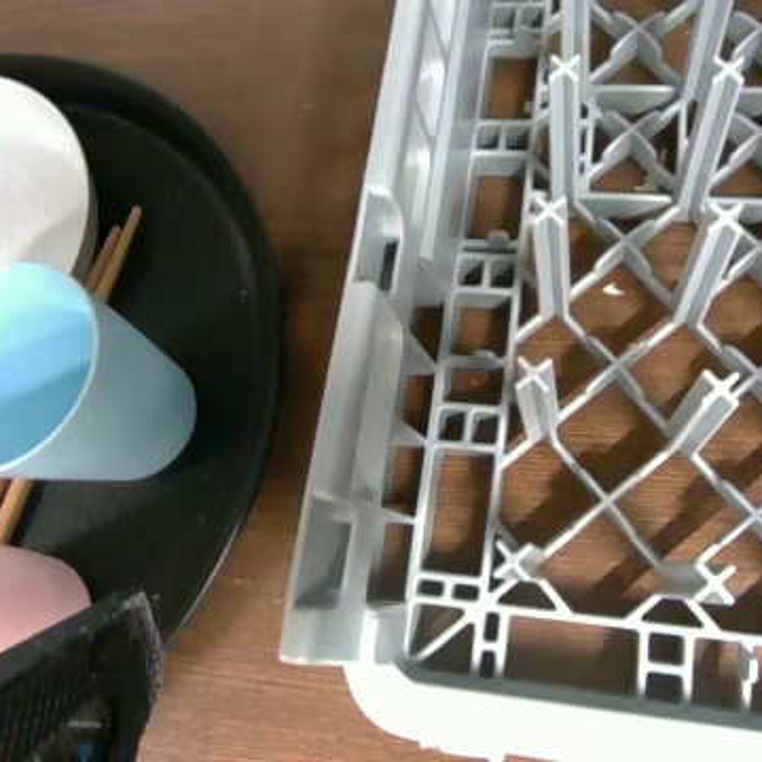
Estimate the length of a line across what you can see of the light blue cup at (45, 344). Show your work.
Physical size ≈ 7.4 cm
Edge pixels: (45, 267), (45, 479)
Size in the image = 479 - 267 = 212 px
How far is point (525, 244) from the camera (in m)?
0.30
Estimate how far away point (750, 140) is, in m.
0.29
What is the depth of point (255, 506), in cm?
29.9
